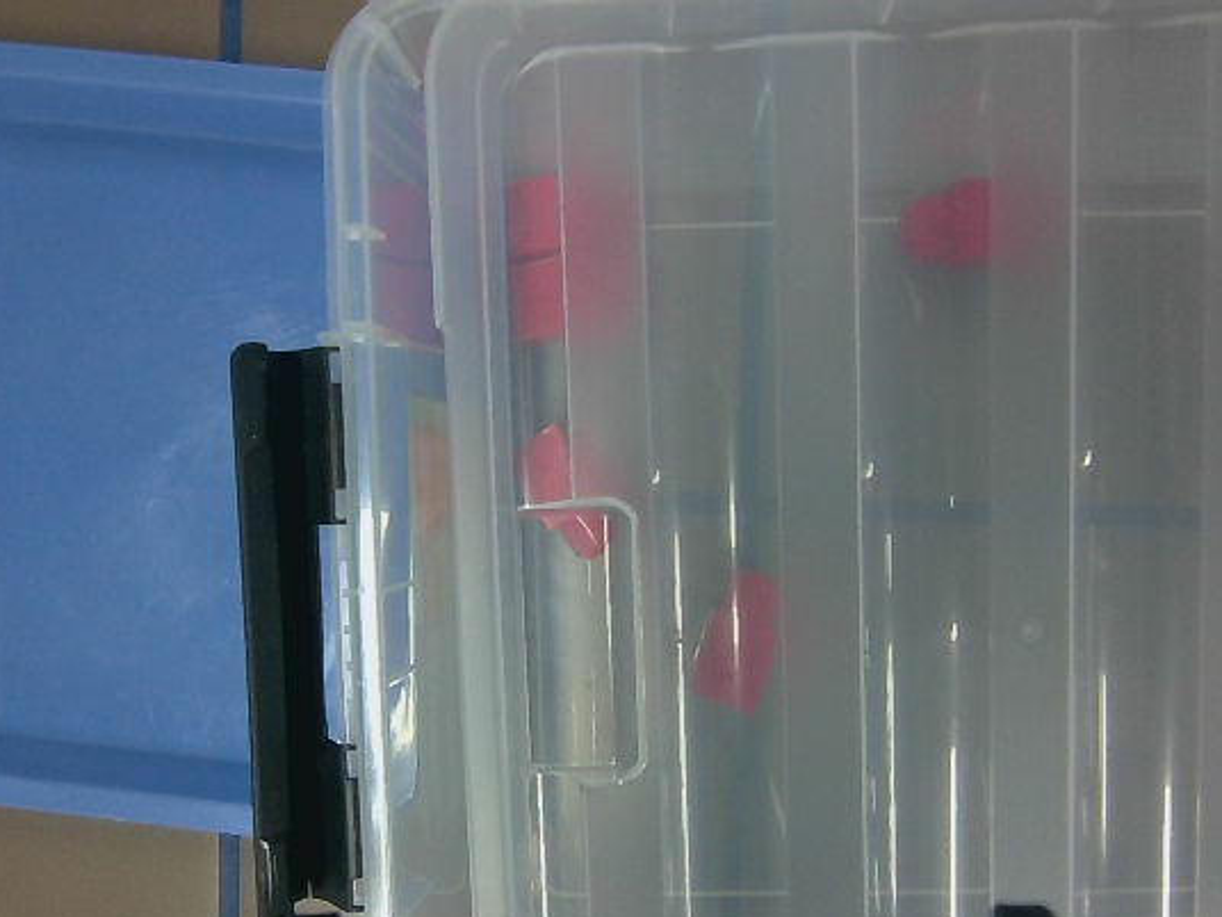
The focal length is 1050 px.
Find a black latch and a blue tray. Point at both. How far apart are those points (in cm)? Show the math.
Black latch: at (286, 398), depth ~ 31.2 cm
Blue tray: at (87, 222), depth ~ 47.6 cm
Offset in the image plane ~ 17.0 cm
Depth offset = 47.6 - 31.2 = 16.4 cm
Distance = sqrt(offset in the image plane**2 + depth offset**2) = sqrt(17.0**2 + 16.4**2) = 23.6 cm
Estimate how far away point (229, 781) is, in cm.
48.7
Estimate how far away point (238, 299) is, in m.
0.477
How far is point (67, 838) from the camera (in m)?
0.504
